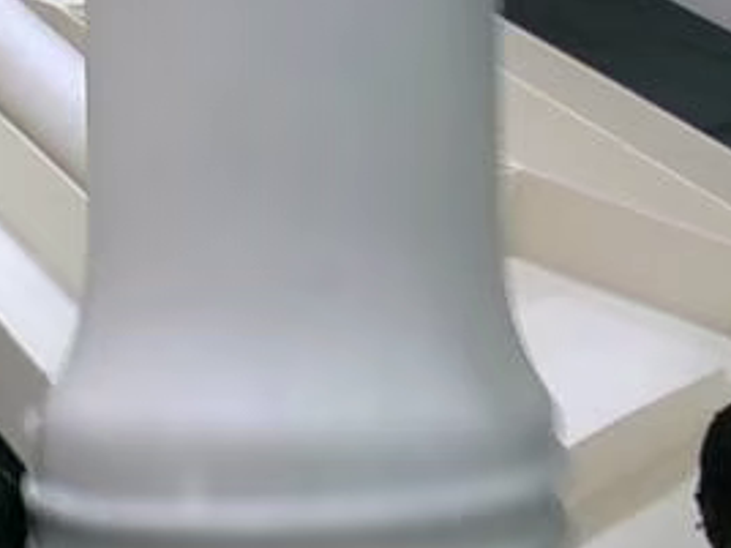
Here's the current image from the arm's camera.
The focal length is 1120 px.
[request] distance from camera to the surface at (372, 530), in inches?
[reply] ~3.1 in
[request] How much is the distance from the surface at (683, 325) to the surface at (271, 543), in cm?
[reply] ~37.0 cm
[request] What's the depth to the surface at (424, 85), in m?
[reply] ~0.089 m
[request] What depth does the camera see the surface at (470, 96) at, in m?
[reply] ~0.092 m
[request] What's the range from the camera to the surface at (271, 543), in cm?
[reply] ~7.9 cm
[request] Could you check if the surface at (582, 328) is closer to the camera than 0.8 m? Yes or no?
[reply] yes
